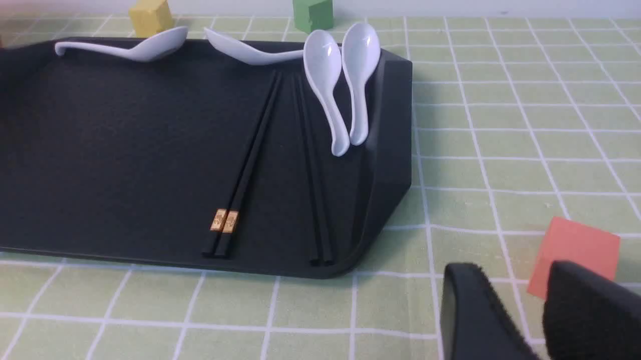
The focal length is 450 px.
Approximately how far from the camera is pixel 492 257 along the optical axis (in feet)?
0.95

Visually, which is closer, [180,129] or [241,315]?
[241,315]

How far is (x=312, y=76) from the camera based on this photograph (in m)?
0.42

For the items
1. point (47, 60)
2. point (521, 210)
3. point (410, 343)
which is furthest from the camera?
point (47, 60)

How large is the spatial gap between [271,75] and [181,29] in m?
0.10

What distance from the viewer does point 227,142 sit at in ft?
1.26

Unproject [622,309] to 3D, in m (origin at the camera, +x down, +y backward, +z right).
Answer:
(0.026, -0.094, 0.062)

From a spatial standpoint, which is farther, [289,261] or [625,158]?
[625,158]

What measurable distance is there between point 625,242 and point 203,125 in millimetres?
333

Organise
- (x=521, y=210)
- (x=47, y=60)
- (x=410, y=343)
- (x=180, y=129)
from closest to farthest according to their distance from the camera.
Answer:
(x=410, y=343) < (x=521, y=210) < (x=180, y=129) < (x=47, y=60)

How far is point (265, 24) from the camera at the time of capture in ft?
1.85

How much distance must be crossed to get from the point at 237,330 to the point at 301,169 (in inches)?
5.43

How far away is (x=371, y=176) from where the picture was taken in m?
0.32

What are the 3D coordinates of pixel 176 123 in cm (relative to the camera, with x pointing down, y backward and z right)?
(-5.4, -40.7, -13.0)

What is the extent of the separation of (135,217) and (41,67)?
0.927 feet

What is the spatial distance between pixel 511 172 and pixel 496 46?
0.682ft

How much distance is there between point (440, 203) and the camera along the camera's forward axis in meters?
0.33

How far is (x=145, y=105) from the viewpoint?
430 millimetres

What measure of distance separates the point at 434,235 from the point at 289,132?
156 mm

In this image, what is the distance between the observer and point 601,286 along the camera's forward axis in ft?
0.34

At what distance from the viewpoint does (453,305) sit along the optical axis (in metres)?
0.10

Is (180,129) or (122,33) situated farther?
(122,33)

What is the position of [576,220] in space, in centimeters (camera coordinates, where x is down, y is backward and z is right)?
(2.5, -31.2, 17.4)
